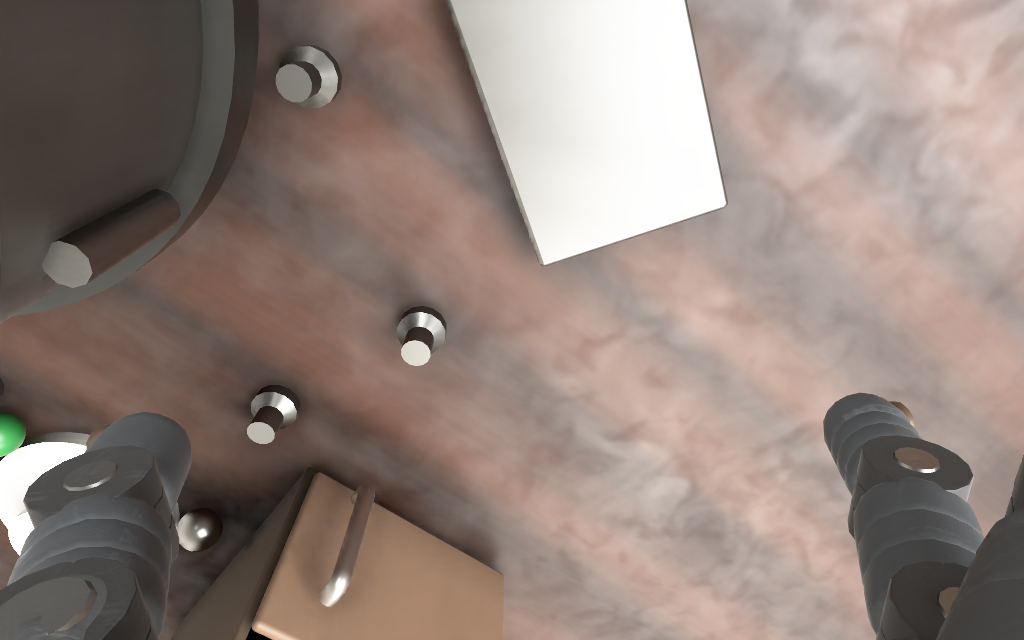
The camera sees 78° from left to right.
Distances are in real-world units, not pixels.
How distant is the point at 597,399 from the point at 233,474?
0.245 meters

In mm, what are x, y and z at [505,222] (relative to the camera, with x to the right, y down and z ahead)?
(-3, -52, 339)

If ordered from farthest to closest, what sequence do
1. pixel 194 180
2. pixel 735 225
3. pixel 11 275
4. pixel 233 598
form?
pixel 233 598 → pixel 735 225 → pixel 194 180 → pixel 11 275

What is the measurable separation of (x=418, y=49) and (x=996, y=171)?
29.9cm

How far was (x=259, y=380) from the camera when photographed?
1.262 ft

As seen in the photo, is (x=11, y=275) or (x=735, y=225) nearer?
(x=11, y=275)

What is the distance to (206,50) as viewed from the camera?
24.5 cm

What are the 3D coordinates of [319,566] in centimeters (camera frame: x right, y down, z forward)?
(-10.7, 13.7, 35.0)

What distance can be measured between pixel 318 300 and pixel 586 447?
190mm

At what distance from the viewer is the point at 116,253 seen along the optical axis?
21.3cm

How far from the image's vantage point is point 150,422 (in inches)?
5.03

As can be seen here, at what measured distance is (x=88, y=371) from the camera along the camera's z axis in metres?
0.382

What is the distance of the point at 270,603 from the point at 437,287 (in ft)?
0.600

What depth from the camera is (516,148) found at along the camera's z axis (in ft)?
0.994

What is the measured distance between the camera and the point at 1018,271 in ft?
1.149

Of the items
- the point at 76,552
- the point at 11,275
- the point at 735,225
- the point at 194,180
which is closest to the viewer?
the point at 76,552

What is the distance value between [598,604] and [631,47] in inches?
15.21

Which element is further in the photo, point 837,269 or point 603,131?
point 837,269

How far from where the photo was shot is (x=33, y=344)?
374mm

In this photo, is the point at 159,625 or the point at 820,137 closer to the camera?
the point at 159,625

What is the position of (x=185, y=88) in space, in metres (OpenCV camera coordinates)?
(-0.123, -0.087, 0.239)

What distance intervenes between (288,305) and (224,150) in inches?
4.44

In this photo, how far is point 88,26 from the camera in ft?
0.578
